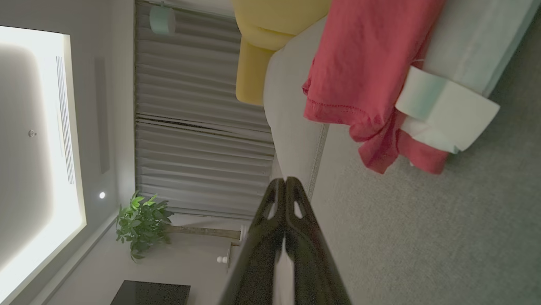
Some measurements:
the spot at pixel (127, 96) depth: 3.6 meters.
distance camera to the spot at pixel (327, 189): 0.3 meters.
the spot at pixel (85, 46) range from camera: 2.9 meters.
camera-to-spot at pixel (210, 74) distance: 3.6 meters.
